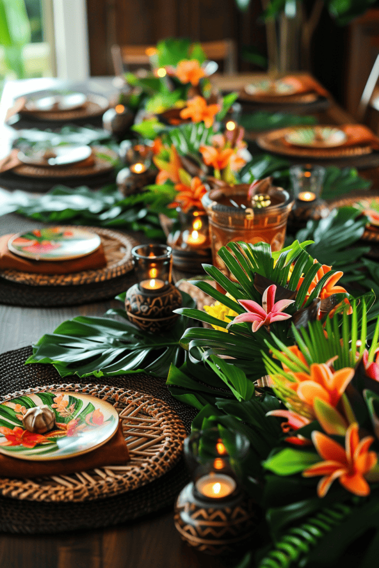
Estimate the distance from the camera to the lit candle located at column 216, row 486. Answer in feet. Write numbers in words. Four feet.
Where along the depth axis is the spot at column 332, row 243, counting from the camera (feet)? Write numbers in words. Six feet.
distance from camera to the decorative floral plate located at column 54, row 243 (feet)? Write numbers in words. Seven feet.
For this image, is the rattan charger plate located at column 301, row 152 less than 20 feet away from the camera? Yep.
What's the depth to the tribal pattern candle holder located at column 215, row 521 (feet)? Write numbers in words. Four feet.
